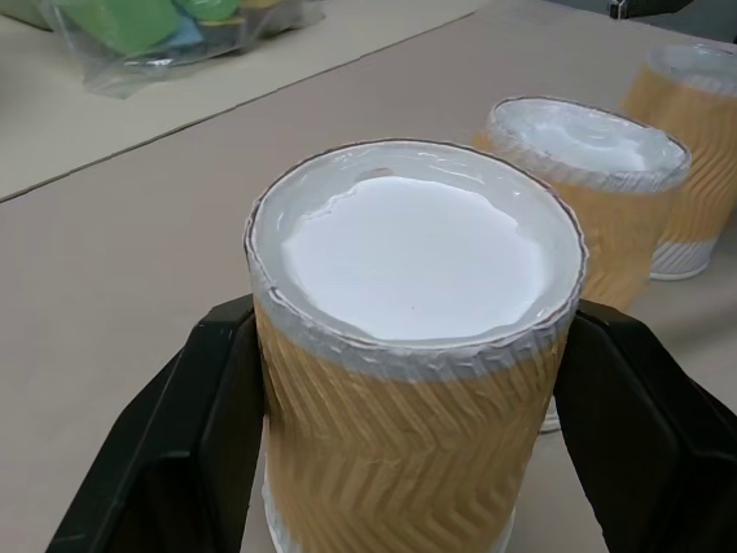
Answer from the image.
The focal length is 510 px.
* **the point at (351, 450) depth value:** 7 centimeters
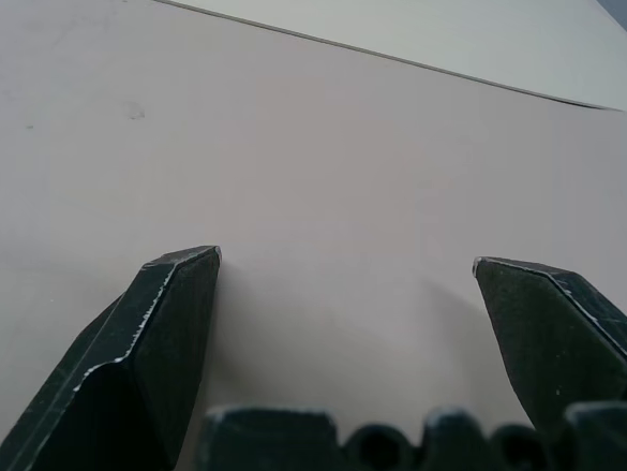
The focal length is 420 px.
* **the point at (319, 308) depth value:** 11 centimeters
